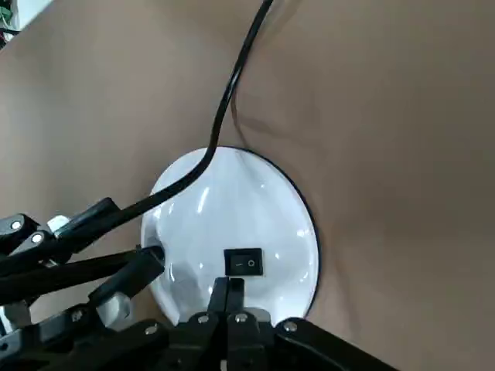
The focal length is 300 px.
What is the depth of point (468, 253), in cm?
13.7
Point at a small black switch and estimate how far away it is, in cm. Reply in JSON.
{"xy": [243, 262], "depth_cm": 18.5}
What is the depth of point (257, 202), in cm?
18.1
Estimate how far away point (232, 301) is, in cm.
12.5
